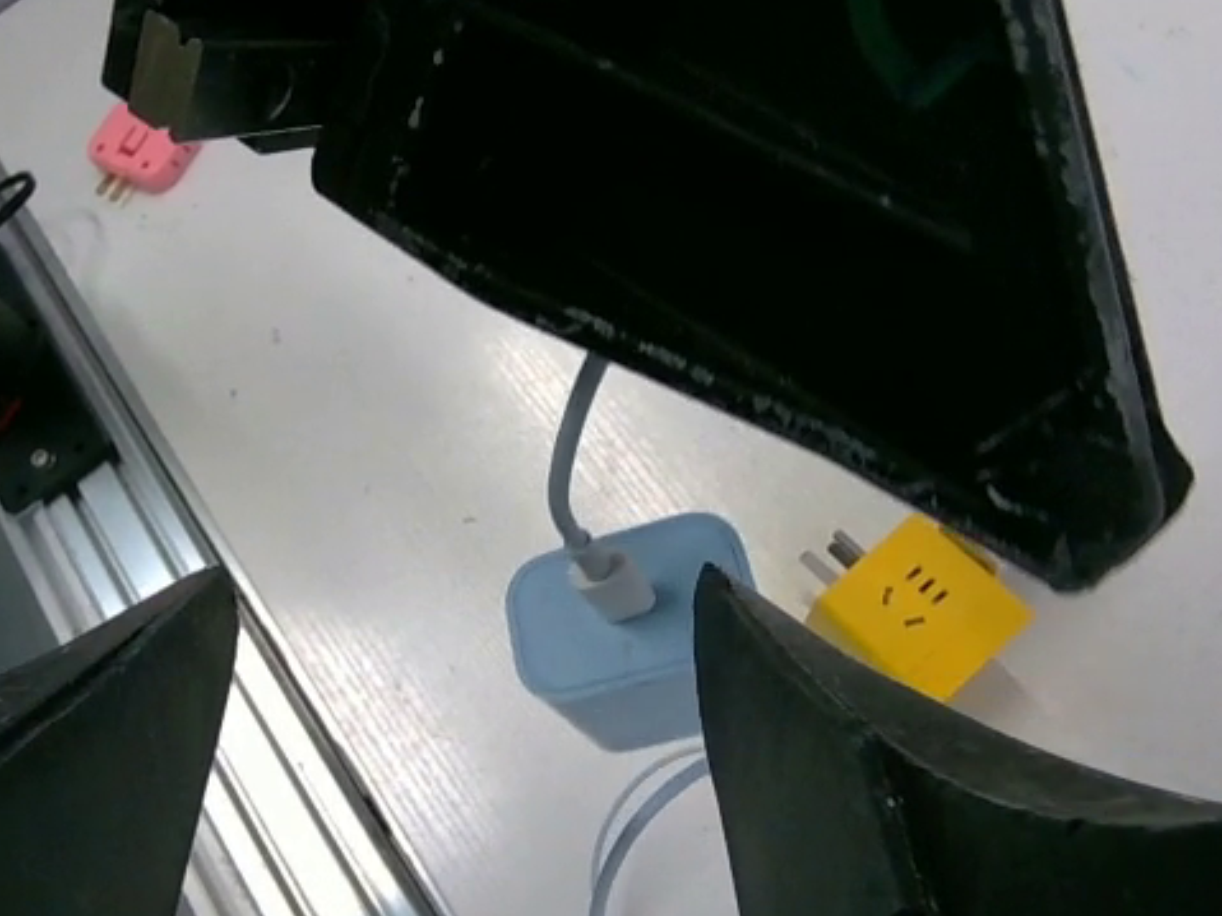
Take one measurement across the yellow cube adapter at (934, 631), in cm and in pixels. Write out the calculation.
Physical size ≈ 5.8 cm
Opposite edges: (861, 558), (976, 673)
Size in the image = √((976 − 861)² + (673 − 558)²) = 163 px
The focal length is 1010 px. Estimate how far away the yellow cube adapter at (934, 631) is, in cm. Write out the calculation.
Distance = focal length × physical size ÷ size in the image = 1010 × 5.8 ÷ 163 = 35.9 cm
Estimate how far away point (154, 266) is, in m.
0.610
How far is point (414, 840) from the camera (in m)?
0.452
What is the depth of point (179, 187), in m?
0.629
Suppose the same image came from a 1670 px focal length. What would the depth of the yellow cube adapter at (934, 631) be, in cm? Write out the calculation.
Distance = focal length × physical size ÷ size in the image = 1670 × 5.8 ÷ 163 = 59.4 cm
